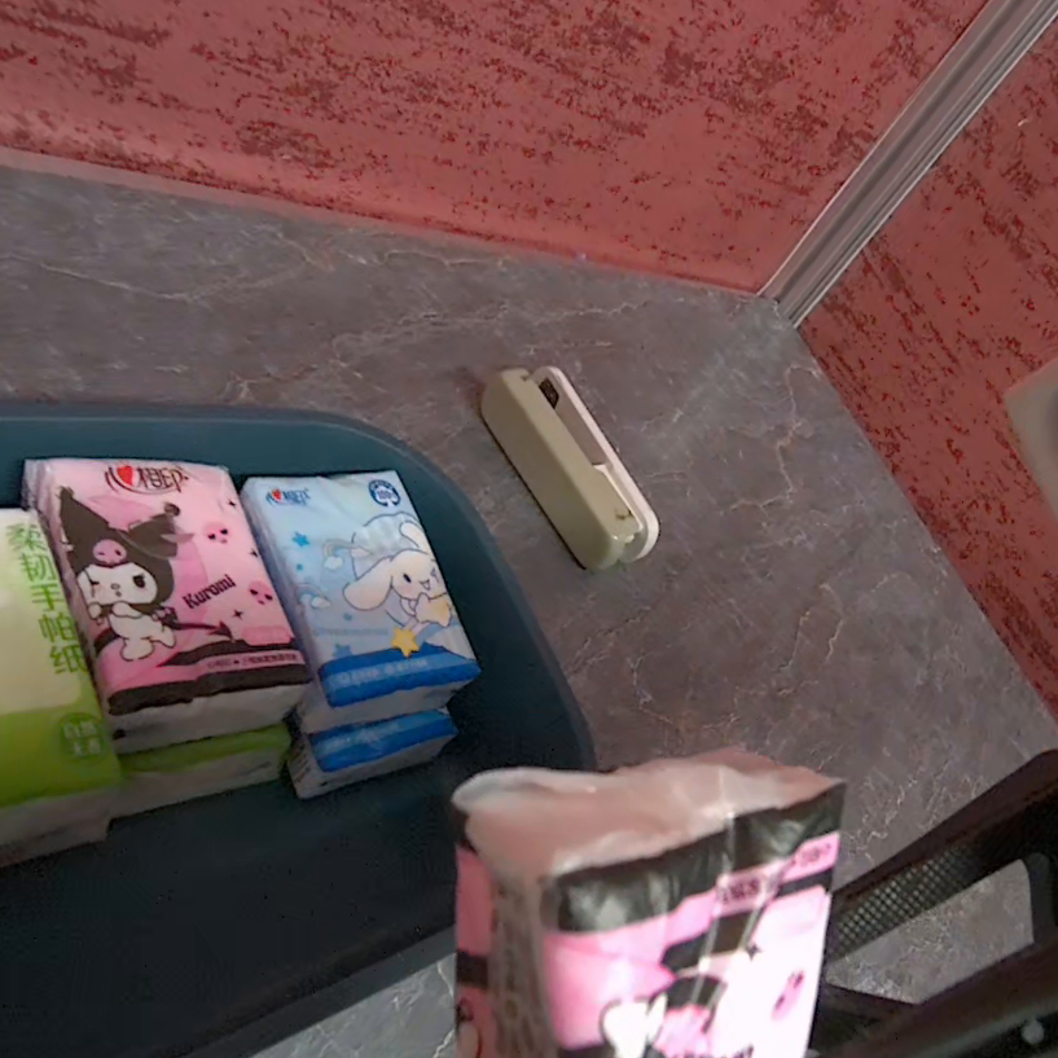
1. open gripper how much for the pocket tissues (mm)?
50 millimeters
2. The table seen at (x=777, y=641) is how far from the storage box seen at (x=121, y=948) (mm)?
348 millimeters
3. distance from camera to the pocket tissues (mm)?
234 millimeters
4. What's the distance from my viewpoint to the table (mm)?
485 millimeters
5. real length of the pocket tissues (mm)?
77 millimeters
